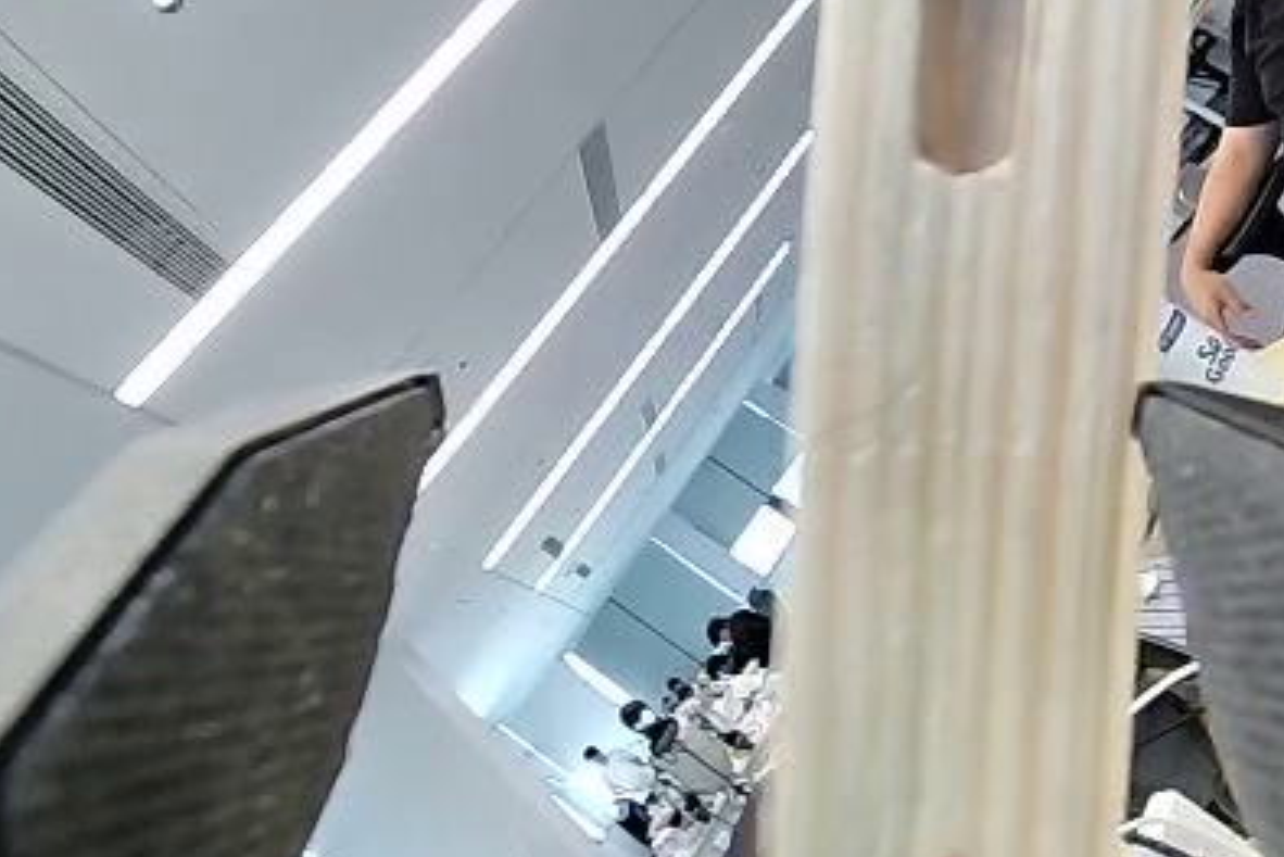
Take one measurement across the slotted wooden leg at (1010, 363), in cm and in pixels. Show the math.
Physical size ≈ 3.5 cm
Edge pixels: (800, 345), (1134, 375)
Apparent size = sqrt((1134 - 800)^2 + (375 - 345)^2) = 335 px
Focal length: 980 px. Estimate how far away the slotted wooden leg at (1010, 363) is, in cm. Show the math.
Depth = focal length * physical size / apparent size = 980 * 3.5 / 335 = 10.2 cm
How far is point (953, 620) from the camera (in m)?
0.100
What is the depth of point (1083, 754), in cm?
10.0
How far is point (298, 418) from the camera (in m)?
0.075
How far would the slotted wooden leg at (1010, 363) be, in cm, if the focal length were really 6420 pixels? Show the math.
Depth = focal length * physical size / apparent size = 6420 * 3.5 / 335 = 67.1 cm
